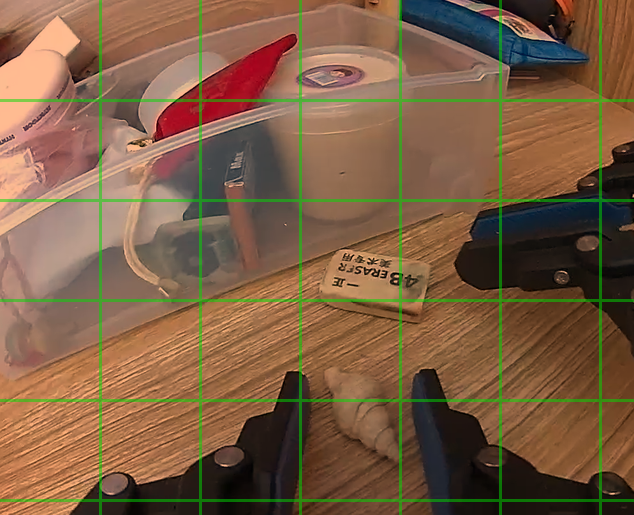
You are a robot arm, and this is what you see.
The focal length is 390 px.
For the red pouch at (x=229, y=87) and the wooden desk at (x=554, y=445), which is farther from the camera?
the red pouch

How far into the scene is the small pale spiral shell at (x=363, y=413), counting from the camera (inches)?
4.6 in

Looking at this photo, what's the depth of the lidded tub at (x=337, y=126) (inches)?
5.0 in

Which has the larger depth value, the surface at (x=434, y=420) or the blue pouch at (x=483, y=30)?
the blue pouch at (x=483, y=30)

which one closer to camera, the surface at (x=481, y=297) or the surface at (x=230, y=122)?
the surface at (x=230, y=122)

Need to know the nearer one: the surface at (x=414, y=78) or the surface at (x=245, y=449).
the surface at (x=245, y=449)

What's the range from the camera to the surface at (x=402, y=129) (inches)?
5.4 in

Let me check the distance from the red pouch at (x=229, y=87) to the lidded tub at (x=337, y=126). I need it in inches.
1.9 in

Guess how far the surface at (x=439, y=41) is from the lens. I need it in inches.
6.1 in

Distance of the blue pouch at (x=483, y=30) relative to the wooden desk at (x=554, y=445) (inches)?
12.1 in

